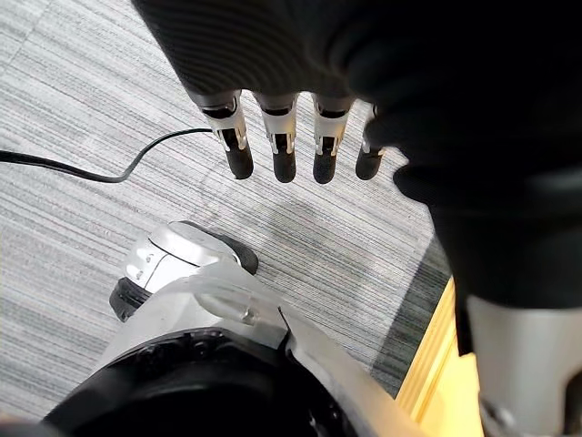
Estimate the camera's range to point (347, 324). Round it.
Close to 59 cm.
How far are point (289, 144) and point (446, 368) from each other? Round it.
They're about 44 cm apart.
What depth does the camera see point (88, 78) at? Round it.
About 50 cm.
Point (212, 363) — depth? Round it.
The depth is 11 cm.
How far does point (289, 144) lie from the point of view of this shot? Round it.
Approximately 17 cm.
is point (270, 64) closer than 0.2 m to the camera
yes
